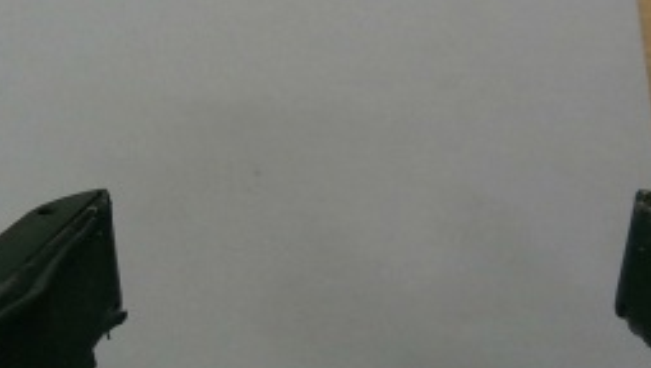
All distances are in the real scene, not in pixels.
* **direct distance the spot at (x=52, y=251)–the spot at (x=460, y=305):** 10.3 centimeters
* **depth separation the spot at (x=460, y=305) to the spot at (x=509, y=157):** 2.8 centimeters
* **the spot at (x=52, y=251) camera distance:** 7.3 centimeters
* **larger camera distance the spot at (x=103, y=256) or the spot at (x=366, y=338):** the spot at (x=366, y=338)
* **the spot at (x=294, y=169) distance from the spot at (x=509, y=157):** 6.6 centimeters
